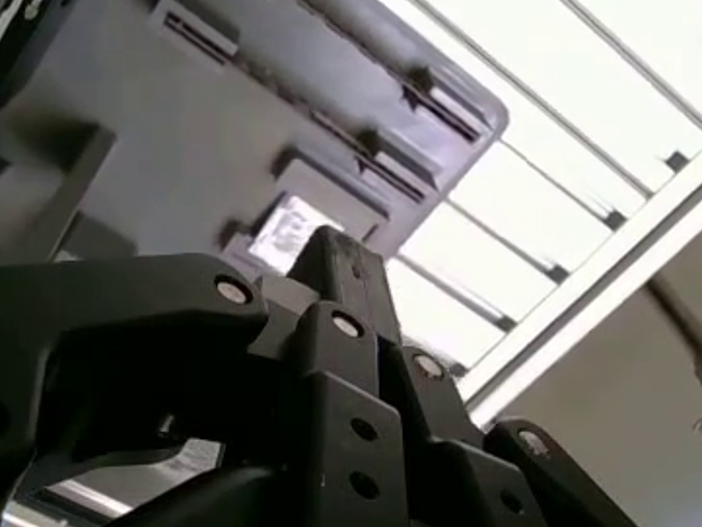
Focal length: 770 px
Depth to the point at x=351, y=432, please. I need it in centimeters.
9.0 cm

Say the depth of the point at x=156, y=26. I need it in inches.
12.1 in

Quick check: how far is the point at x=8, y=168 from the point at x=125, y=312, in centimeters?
29.8 cm

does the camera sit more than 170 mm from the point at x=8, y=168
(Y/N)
Y

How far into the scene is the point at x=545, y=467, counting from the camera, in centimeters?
11.0 cm

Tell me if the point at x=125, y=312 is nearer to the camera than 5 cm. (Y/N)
N

